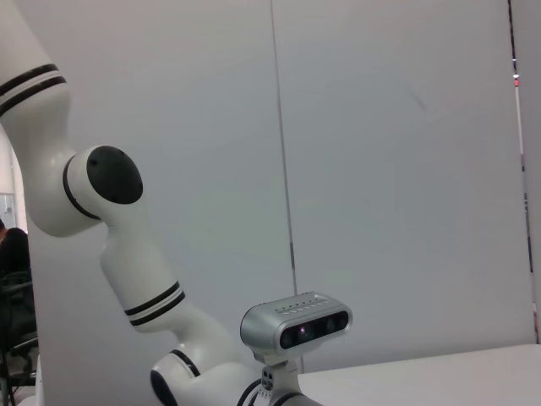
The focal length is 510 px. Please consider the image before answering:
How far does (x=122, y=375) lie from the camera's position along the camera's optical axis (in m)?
0.85

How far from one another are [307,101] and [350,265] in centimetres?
29.0

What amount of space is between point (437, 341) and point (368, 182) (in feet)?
1.01

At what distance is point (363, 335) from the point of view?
0.90 m

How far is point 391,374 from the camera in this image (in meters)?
0.84

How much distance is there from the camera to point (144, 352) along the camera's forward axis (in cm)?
85.3

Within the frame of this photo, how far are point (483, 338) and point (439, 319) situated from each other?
3.43 inches

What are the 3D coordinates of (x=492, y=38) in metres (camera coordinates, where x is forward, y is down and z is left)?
(0.865, -0.277, -0.362)

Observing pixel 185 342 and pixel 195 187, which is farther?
pixel 195 187

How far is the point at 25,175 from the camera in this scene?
458 millimetres

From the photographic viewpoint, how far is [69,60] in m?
0.83

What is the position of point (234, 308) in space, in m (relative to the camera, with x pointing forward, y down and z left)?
(0.876, 0.178, 0.071)

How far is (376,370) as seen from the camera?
2.820 feet

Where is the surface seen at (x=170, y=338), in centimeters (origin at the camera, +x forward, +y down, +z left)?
(85.4, 22.3, 17.6)

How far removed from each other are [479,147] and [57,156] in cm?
68.9

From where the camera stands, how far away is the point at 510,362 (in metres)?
0.84

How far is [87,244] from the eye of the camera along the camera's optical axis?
0.83 m

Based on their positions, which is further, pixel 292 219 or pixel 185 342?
pixel 292 219

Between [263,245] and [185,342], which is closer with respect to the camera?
[185,342]

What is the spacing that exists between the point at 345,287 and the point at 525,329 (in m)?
0.33

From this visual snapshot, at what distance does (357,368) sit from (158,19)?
26.22 inches
